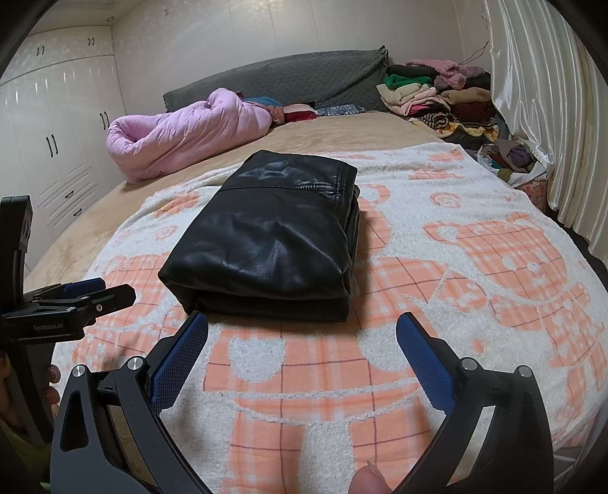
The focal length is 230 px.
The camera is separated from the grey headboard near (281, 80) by 161.0 cm.
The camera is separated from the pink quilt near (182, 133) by 86.8 cm.
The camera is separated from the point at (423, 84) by 115.7 cm.
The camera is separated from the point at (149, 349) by 20.8 cm.
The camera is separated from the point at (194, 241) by 23.5 cm.
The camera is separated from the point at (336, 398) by 16.0 cm.
